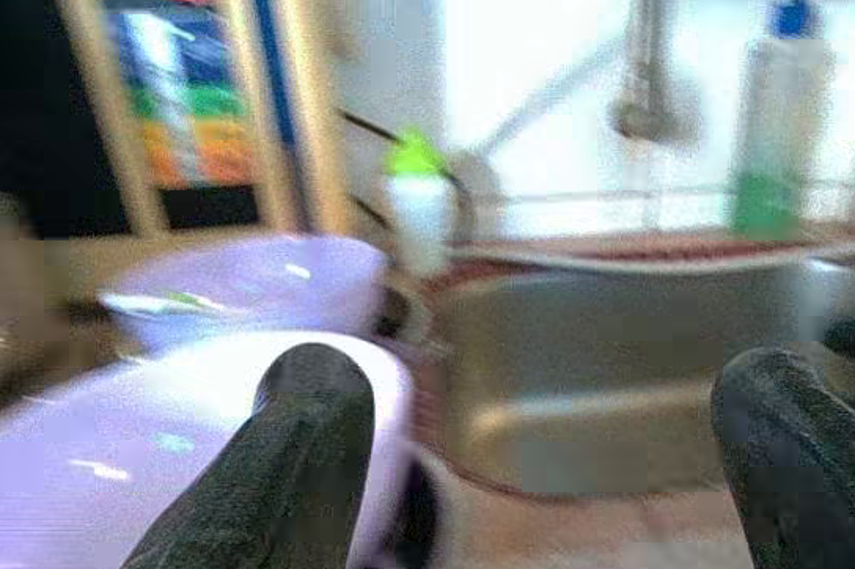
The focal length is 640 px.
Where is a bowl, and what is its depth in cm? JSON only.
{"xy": [271, 280], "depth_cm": 39.0}
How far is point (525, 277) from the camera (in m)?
0.543
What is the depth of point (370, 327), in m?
0.351
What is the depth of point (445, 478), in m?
0.223
